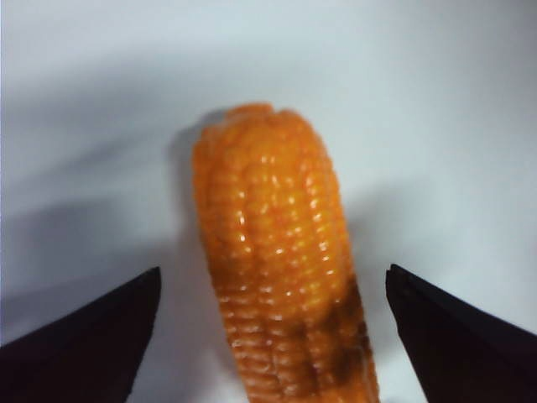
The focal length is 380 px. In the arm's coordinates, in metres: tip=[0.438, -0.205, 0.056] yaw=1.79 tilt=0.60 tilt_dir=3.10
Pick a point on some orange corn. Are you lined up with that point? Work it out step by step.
Orange corn: at (276, 278)
Spot straight below the gripper: (274, 279)
Offset right in the image ≈ -0.002 m
Offset up in the image ≈ 0.000 m
Image right, in the arm's axes = (cos(yaw), sin(yaw)) = (cos(1.79), sin(1.79)) = (-0.217, 0.976)
Image up, in the arm's axes = (-sin(yaw), cos(yaw)) = (-0.976, -0.217)
Move = offset right × image right + offset up × image up = -0.002 × (-0.217, 0.976) + 0.000 × (-0.976, -0.217) = (0.000, -0.002) m
Target = tip + move = (0.438, -0.205) + (0.000, -0.002) = (0.438, -0.207) m
Distance to move = √(0.000² + (-0.002)²) = 0.002 m
Lined up (within 0.02 m)? 0.002 < 0.02, so yes
